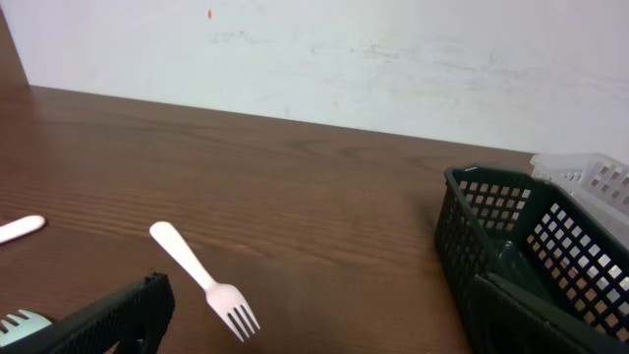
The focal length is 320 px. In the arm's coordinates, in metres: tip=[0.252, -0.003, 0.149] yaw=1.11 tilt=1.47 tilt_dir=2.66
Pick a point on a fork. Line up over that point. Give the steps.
Fork: at (201, 280)
Going straight down, the gripper lands: below the picture
Offset right in the picture ~ -0.079 m
Offset up in the picture ~ 0.128 m
Picture right, in the arm's axes = (cos(yaw), sin(yaw)) = (cos(1.11), sin(1.11)) = (0.445, 0.896)
Picture up, in the arm's axes = (-sin(yaw), cos(yaw)) = (-0.896, 0.445)
Move = offset right * picture right + offset up * picture up = -0.079 * (0.445, 0.896) + 0.128 * (-0.896, 0.445) = (-0.150, -0.014) m
Target = tip + move = (0.252, -0.003) + (-0.150, -0.014) = (0.102, -0.017) m
Distance to move = sqrt((-0.150)**2 + (-0.014)**2) = 0.151 m
Lined up already (within 0.02 m)? 0.151 >= 0.02, so no
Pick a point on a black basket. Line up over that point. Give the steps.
Black basket: at (511, 245)
Going straight down, the gripper lands: below the picture
Offset right in the picture ~ 0.252 m
Offset up in the picture ~ 0.209 m
Picture right, in the arm's axes = (cos(yaw), sin(yaw)) = (cos(1.11), sin(1.11)) = (0.445, 0.896)
Picture up, in the arm's axes = (-sin(yaw), cos(yaw)) = (-0.896, 0.445)
Move = offset right * picture right + offset up * picture up = 0.252 * (0.445, 0.896) + 0.209 * (-0.896, 0.445) = (-0.075, 0.319) m
Target = tip + move = (0.252, -0.003) + (-0.075, 0.319) = (0.177, 0.316) m
Distance to move = sqrt((-0.075)**2 + 0.319**2) = 0.328 m
Lined up already (within 0.02 m)? 0.328 >= 0.02, so no
